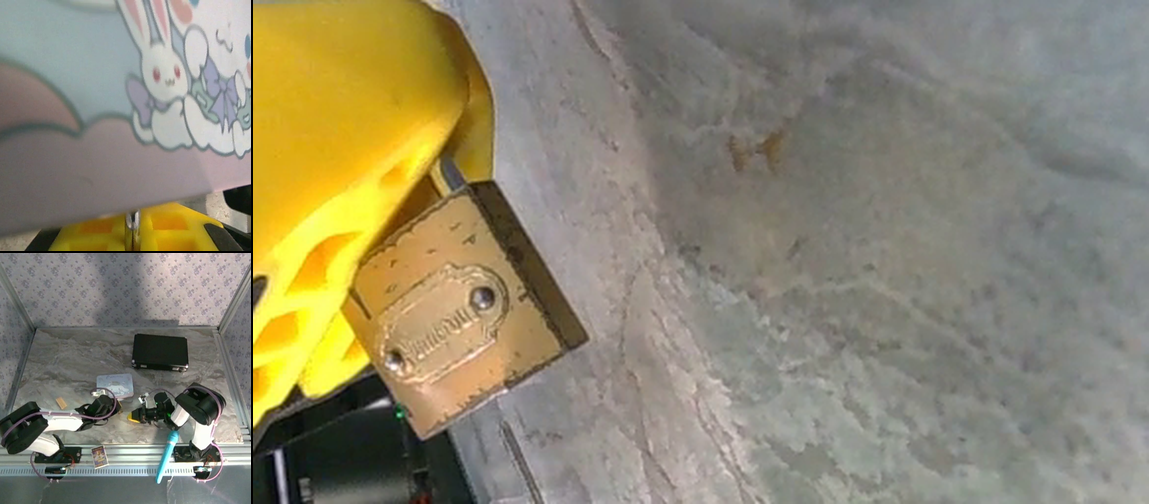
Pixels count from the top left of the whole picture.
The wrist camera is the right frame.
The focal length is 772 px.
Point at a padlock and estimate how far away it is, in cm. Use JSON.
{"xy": [464, 326], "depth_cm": 10.1}
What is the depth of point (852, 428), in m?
0.078
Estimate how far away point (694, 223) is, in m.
0.105
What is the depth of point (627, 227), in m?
0.127
